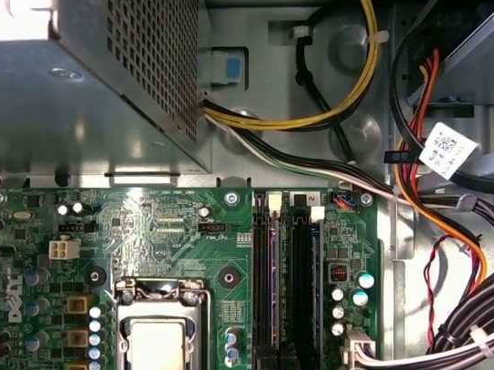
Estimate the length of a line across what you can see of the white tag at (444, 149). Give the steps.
True size ~ 1.3 cm
Edges: (428, 139), (463, 162)
Apparent size = sqrt((463 - 428)**2 + (162 - 139)**2) = 42 px
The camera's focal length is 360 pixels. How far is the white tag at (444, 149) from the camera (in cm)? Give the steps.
Distance from the camera = focal length * true size / apparent size = 360 * 1.3 / 42 = 11.1 cm
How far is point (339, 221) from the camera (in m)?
0.194
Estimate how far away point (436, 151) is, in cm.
11.9
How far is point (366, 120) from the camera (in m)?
0.203
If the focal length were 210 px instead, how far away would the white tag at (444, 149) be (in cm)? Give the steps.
Distance from the camera = focal length * true size / apparent size = 210 * 1.3 / 42 = 6.5 cm
